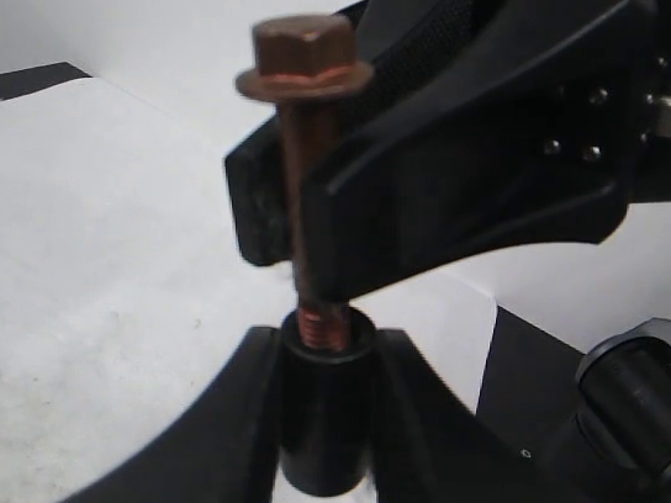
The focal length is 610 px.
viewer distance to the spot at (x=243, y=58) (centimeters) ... 72.5
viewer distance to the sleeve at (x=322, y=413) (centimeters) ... 10.9
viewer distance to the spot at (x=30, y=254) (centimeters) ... 50.2
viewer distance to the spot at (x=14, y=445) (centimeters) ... 37.1
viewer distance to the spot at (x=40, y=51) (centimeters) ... 81.4
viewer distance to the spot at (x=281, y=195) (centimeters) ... 10.3
